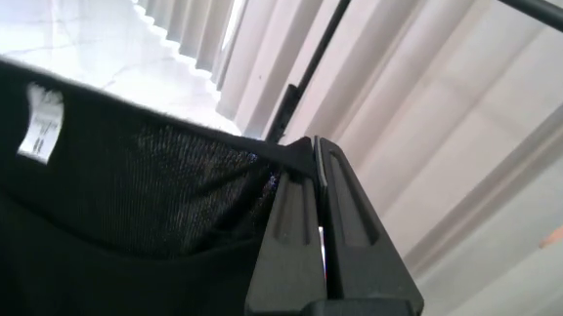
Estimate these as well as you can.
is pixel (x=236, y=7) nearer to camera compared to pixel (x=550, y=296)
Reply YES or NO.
NO
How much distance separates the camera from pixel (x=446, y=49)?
98.0 centimetres
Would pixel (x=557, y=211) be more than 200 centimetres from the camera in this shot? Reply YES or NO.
NO
